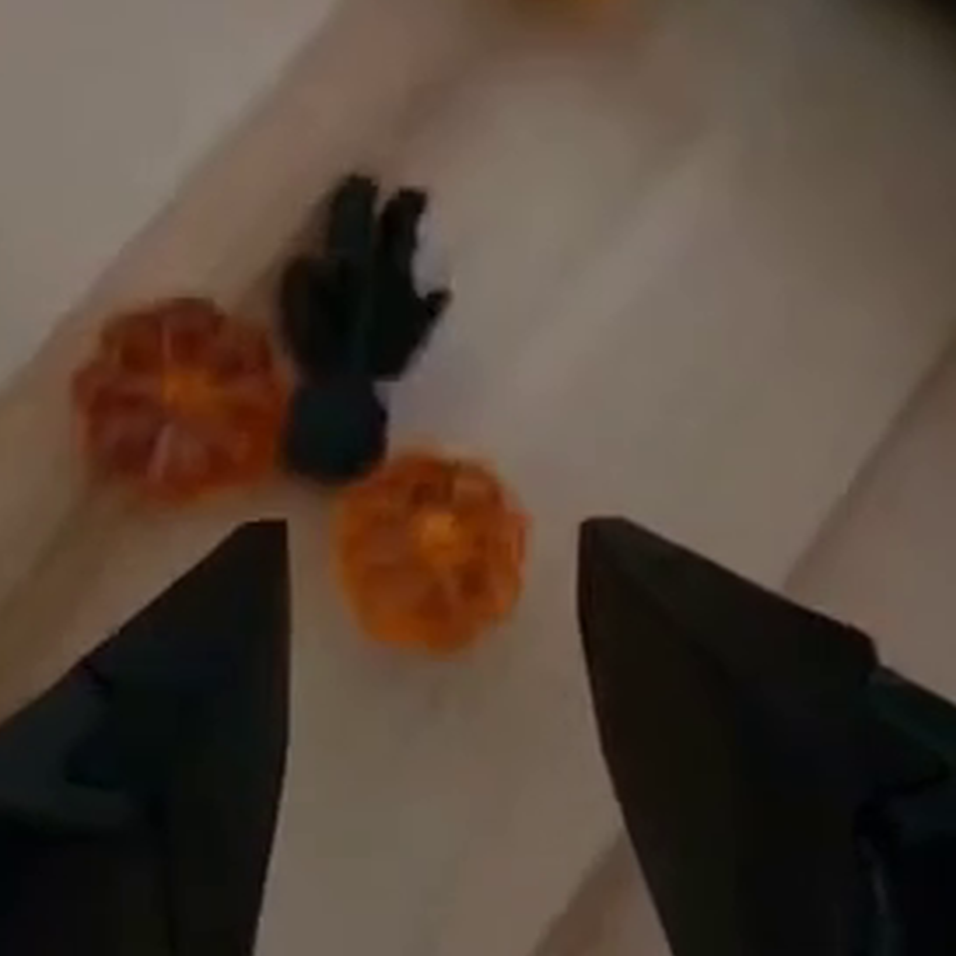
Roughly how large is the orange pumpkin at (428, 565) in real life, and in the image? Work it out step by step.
Actual span ≈ 2.3 cm
Edge pixels: (428, 453), (428, 653)
Apparent span = 653 - 453 = 200 px
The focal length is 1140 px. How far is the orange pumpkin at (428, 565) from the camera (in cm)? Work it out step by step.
Depth = focal length · actual span / apparent span = 1140 · 2.3 / 200 = 13.1 cm
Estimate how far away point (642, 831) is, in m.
0.090
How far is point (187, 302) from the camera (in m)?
0.128
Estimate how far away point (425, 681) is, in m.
0.139
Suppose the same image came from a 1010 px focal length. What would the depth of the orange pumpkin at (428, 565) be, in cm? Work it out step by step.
Depth = focal length · actual span / apparent span = 1010 · 2.3 / 200 = 11.6 cm
